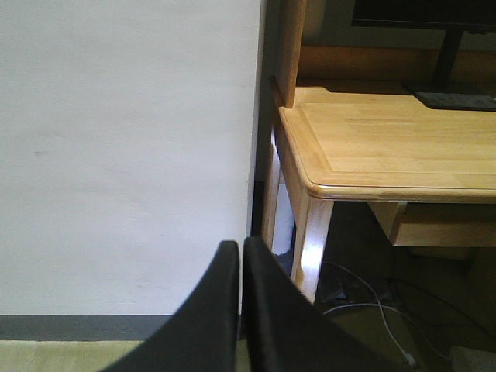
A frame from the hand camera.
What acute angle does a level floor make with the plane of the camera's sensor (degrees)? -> 57
